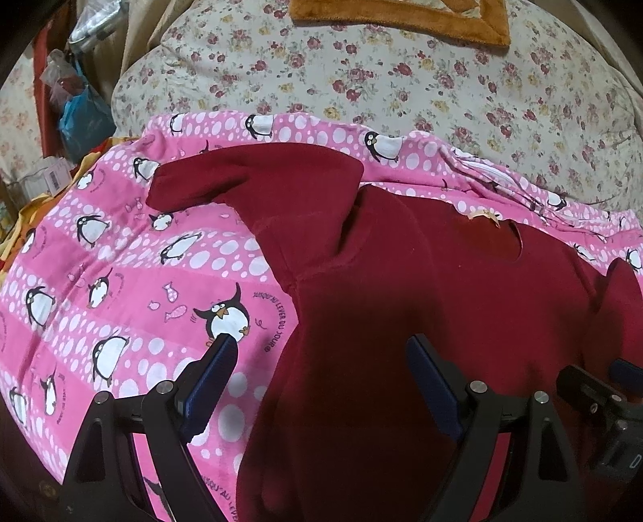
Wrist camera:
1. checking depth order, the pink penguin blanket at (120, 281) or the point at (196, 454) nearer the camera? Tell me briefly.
The point at (196, 454).
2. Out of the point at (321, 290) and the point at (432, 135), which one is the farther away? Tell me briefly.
The point at (432, 135), I'd say.
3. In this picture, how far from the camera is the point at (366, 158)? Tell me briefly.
304 millimetres from the camera.
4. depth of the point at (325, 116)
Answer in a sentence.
I'd say 322 millimetres.
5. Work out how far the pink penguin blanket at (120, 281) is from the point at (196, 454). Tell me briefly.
206 millimetres
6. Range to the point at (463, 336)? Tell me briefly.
Close to 142 millimetres.
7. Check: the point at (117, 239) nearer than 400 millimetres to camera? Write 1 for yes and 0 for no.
1
